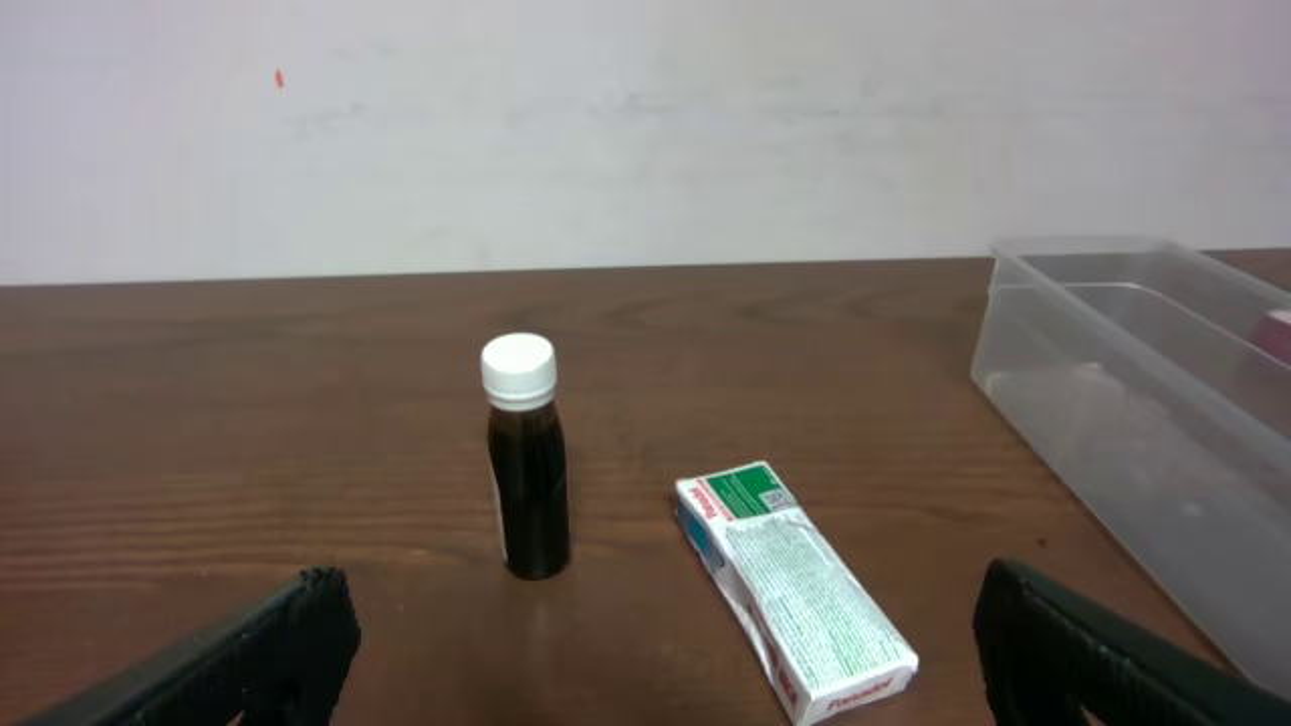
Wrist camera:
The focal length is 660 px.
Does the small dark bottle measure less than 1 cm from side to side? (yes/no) No
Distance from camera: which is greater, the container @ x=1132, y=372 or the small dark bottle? The container
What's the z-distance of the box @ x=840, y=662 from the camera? 24.0 cm
